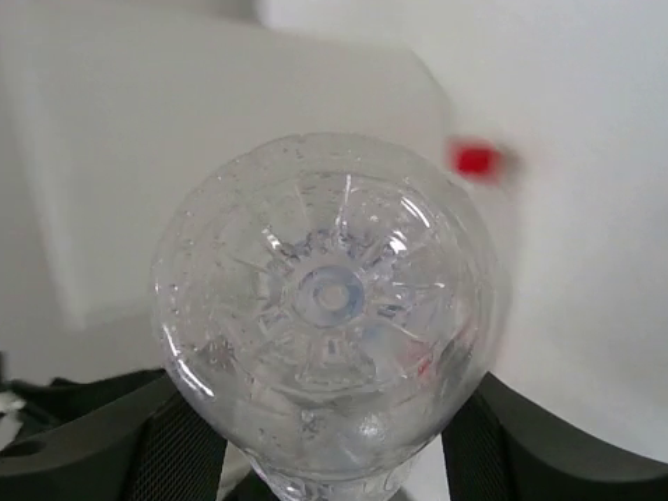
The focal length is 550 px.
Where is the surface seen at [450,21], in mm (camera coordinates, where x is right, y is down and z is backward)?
(84, -163, -394)

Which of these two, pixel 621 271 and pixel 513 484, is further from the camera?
pixel 621 271

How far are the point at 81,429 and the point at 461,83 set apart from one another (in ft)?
1.21

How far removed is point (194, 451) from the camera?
0.345 feet

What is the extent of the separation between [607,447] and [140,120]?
293 mm

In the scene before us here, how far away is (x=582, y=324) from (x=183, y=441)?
0.31 m

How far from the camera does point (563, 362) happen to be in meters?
0.36

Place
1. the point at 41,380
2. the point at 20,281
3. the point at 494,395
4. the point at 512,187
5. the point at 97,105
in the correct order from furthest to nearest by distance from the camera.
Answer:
the point at 41,380
the point at 20,281
the point at 512,187
the point at 97,105
the point at 494,395

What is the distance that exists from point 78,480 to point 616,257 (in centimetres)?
31.9

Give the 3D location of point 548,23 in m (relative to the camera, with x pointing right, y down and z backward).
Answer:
(0.127, -0.135, -0.323)

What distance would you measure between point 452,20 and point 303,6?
22.5 cm

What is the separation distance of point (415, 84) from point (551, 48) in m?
0.12

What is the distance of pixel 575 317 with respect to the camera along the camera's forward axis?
0.35 metres

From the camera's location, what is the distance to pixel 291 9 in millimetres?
592

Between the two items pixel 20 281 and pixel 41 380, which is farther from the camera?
pixel 41 380

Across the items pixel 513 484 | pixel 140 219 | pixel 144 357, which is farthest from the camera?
pixel 144 357

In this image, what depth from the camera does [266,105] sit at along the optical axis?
0.35 metres

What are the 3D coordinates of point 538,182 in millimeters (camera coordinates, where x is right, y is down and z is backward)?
(134, -45, -353)

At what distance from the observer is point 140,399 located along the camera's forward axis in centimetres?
9.9

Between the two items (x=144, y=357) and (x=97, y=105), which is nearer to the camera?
(x=97, y=105)

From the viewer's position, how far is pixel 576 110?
31.9 cm

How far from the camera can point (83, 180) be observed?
0.29 meters

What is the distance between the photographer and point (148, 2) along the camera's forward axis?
716mm
